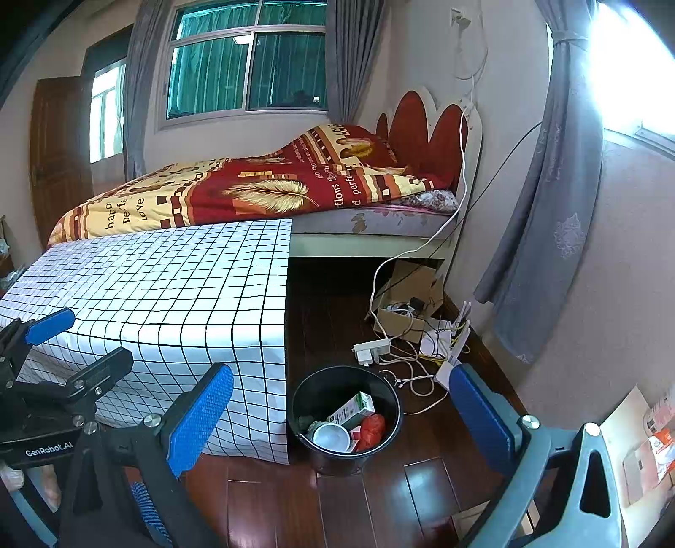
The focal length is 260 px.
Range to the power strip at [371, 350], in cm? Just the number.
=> 90.4
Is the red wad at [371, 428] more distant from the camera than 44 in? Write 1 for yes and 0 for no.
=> 0
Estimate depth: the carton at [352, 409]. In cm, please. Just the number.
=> 57.5
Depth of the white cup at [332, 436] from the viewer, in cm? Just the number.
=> 53.4
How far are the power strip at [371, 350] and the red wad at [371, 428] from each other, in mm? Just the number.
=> 390
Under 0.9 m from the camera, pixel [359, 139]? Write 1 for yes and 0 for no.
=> 0
